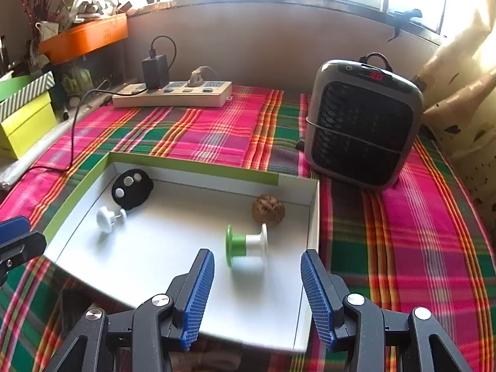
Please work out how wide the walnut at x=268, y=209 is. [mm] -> ~28 millimeters.
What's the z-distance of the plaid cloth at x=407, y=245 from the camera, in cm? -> ~19.7 centimeters.
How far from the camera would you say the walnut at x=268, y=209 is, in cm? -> ~19.5 centimeters.
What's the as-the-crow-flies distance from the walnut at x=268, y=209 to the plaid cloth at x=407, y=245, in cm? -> ~14.9 centimeters.
